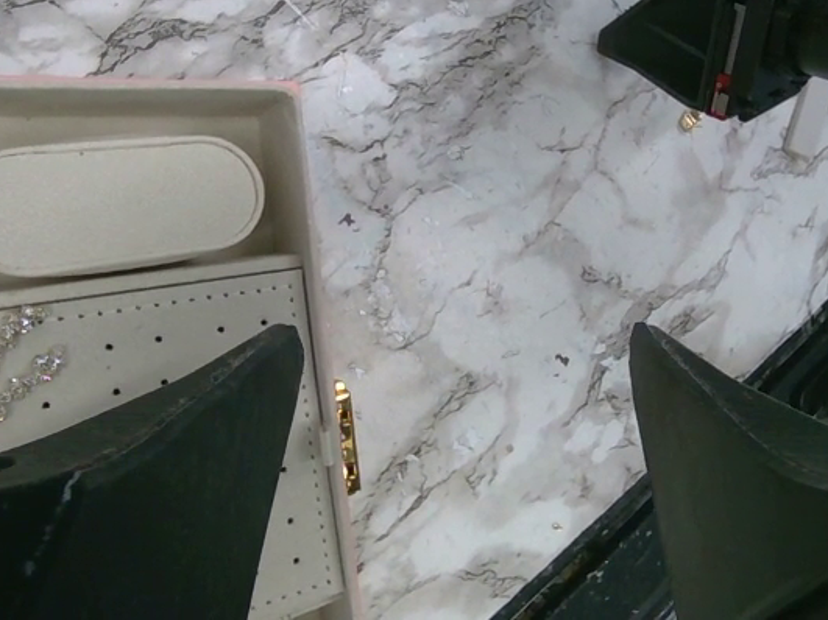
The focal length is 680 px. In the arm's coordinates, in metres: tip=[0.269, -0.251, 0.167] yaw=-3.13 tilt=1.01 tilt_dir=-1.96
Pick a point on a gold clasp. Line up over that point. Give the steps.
Gold clasp: pixel (345, 436)
Where the gripper would land: (281, 309)
Offset right in the picture ≈ 0.001 m
Offset up in the picture ≈ -0.038 m
Picture right, in the arm's axes = (cos(yaw), sin(yaw)) = (cos(-3.13), sin(-3.13)) = (-1.000, -0.012)
Picture up, in the arm's axes = (-sin(yaw), cos(yaw)) = (0.012, -1.000)
Move = offset right × picture right + offset up × picture up = 0.001 × (-1.000, -0.012) + (-0.038) × (0.012, -1.000) = (-0.001, 0.038) m
New position = tip + move = (0.269, -0.251) + (-0.001, 0.038) = (0.268, -0.213) m
Distance to move = √((-0.001)² + 0.038²) = 0.038 m
Lined up already (within 0.02 m)? 0.038 ≥ 0.02, so no
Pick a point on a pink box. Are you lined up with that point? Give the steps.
Pink box: pixel (297, 184)
Where the gripper would land: (281, 309)
Offset right in the picture ≈ -0.018 m (measured in the arm's xy plane; from this camera angle, the point appears right of the landing spot)
Offset up in the picture ≈ 0.040 m
Picture right, in the arm's axes = (cos(yaw), sin(yaw)) = (cos(-3.13), sin(-3.13)) = (-1.000, -0.012)
Picture up, in the arm's axes = (-sin(yaw), cos(yaw)) = (0.012, -1.000)
Move = offset right × picture right + offset up × picture up = -0.018 × (-1.000, -0.012) + 0.040 × (0.012, -1.000) = (0.018, -0.040) m
New position = tip + move = (0.269, -0.251) + (0.018, -0.040) = (0.287, -0.291) m
Distance to move = √(0.018² + (-0.040)²) = 0.044 m
Lined up (within 0.02 m)? 0.044 ≥ 0.02, so no
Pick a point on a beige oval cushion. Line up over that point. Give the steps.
Beige oval cushion: pixel (106, 203)
Where the gripper would land: (281, 309)
Offset right in the picture ≈ -0.067 m
Offset up in the picture ≈ 0.033 m
Picture right, in the arm's axes = (cos(yaw), sin(yaw)) = (cos(-3.13), sin(-3.13)) = (-1.000, -0.012)
Picture up, in the arm's axes = (-sin(yaw), cos(yaw)) = (0.012, -1.000)
Move = offset right × picture right + offset up × picture up = -0.067 × (-1.000, -0.012) + 0.033 × (0.012, -1.000) = (0.067, -0.032) m
New position = tip + move = (0.269, -0.251) + (0.067, -0.032) = (0.336, -0.283) m
Distance to move = √(0.067² + (-0.032)²) = 0.074 m
Lined up already (within 0.02 m)? 0.074 ≥ 0.02, so no
